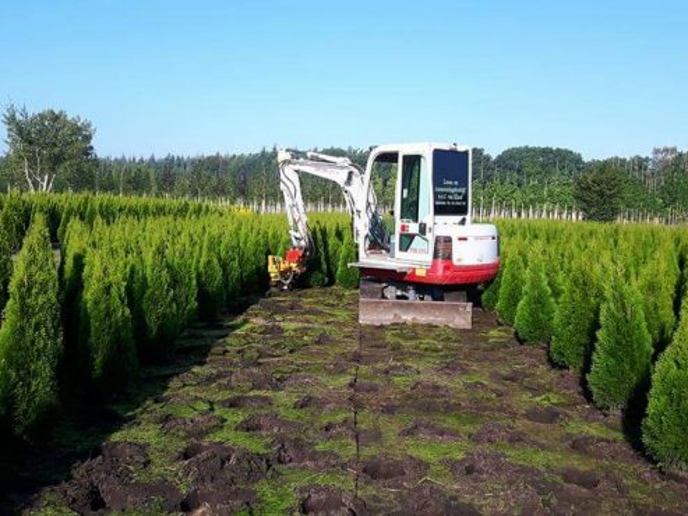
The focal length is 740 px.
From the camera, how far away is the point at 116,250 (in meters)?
8.76

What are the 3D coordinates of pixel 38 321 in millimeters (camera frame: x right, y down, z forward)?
(-2444, 508, 5850)

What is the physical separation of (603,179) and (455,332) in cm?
3995

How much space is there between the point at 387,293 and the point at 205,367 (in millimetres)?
5082

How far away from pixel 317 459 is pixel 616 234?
17990 mm

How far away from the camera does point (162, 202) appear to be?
30.7m

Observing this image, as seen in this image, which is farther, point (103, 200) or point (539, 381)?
point (103, 200)

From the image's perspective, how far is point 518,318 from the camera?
35.7ft

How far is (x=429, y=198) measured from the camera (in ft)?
39.5

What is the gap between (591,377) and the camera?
7.47m

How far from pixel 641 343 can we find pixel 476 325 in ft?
17.5

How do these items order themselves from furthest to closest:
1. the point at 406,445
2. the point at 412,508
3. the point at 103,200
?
the point at 103,200, the point at 406,445, the point at 412,508

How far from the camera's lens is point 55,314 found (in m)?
6.14

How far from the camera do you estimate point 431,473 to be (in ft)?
18.1

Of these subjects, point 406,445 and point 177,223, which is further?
point 177,223

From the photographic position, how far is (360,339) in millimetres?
10798

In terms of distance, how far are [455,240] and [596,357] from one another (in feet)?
14.5

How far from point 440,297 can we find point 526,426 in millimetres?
5844

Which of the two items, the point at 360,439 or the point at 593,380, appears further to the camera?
the point at 593,380

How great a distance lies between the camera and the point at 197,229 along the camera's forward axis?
14.0 m

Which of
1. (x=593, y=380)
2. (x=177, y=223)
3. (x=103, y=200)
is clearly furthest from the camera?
(x=103, y=200)

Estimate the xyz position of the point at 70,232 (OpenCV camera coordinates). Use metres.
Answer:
(-3.54, -0.33, 9.47)

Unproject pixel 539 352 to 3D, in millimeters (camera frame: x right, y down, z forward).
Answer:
(2720, 1312, 10357)
